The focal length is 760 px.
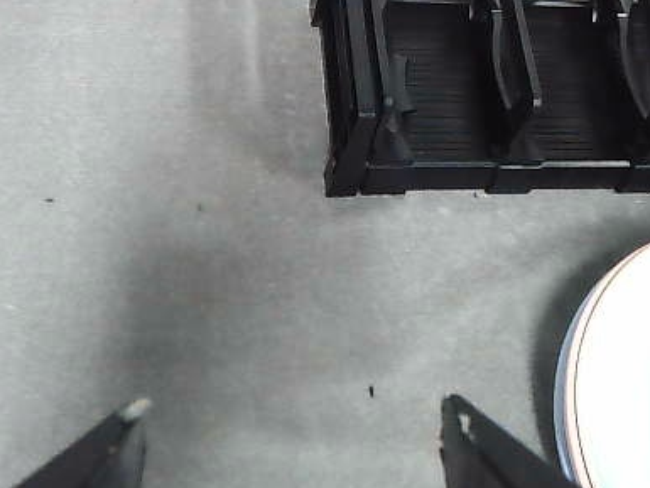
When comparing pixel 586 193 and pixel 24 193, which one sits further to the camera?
pixel 586 193

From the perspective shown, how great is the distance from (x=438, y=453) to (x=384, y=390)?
0.039 m

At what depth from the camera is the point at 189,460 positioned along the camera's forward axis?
33.8 centimetres

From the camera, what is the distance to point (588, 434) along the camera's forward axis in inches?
14.63

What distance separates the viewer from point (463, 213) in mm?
404

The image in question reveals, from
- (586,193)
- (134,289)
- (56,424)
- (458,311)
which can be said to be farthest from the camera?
(586,193)

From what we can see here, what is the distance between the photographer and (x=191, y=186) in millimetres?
385

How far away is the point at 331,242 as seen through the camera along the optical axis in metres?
0.386

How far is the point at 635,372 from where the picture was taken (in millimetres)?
388

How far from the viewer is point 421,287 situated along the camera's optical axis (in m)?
0.386

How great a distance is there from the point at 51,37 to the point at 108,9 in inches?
1.38

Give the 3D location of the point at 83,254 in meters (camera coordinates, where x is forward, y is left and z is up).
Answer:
(0.363, 0.116, -0.005)

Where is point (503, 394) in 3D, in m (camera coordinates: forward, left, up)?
(0.373, -0.086, -0.072)

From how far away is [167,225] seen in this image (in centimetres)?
37.5

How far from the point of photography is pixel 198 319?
36.1 centimetres

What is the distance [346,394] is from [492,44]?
20.1 centimetres

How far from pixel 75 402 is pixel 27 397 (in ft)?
0.067

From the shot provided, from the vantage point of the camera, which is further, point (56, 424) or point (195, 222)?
point (195, 222)

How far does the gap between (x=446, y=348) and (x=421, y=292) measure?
1.18 inches

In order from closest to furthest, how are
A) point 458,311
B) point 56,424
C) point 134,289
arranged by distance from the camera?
point 56,424 < point 134,289 < point 458,311

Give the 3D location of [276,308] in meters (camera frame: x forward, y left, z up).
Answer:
(0.369, 0.024, -0.031)

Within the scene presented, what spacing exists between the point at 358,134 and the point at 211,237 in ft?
0.301

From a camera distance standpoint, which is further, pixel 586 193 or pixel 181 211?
pixel 586 193
